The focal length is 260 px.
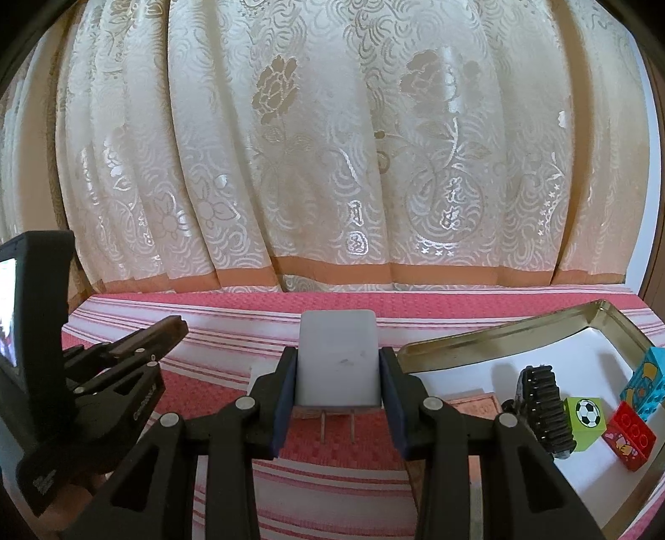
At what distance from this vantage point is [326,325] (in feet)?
0.39

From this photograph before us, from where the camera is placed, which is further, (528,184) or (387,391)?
(528,184)

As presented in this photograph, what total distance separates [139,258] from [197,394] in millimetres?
289

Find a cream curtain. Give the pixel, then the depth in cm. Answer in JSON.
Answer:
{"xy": [334, 144], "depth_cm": 24.8}

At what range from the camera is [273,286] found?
13.65 inches

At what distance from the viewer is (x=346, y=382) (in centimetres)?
9.9

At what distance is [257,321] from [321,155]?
0.657 feet

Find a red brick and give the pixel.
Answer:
[631,441]

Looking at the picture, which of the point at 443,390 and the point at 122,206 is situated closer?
the point at 443,390

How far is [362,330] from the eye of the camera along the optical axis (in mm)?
115

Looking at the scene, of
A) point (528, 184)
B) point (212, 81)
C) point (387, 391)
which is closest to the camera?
point (387, 391)

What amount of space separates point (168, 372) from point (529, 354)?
366 millimetres

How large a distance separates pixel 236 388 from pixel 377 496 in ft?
0.48

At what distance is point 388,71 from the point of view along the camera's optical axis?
0.714ft

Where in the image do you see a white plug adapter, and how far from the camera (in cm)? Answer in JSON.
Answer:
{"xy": [337, 361], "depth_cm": 10.5}

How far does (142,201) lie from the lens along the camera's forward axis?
0.29 m

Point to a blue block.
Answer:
(647, 382)

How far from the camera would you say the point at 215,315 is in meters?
0.30

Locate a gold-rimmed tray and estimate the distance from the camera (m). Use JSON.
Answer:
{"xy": [481, 340], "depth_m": 0.179}

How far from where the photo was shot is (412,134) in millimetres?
246

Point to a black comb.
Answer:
(544, 408)

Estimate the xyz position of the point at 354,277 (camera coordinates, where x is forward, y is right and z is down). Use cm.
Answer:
(33.0, 2.8, 0.9)

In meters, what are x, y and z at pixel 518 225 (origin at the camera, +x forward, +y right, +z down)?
(0.278, 0.247, -0.064)
